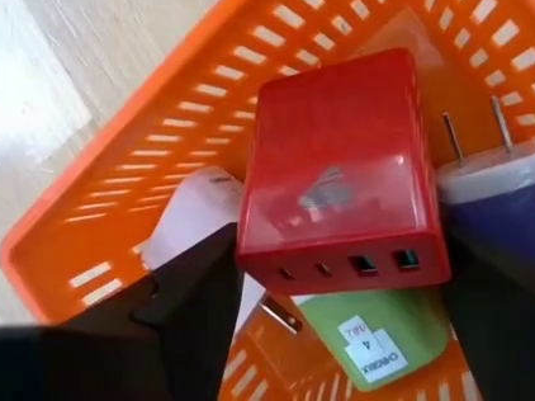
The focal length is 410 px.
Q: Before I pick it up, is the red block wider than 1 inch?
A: Yes
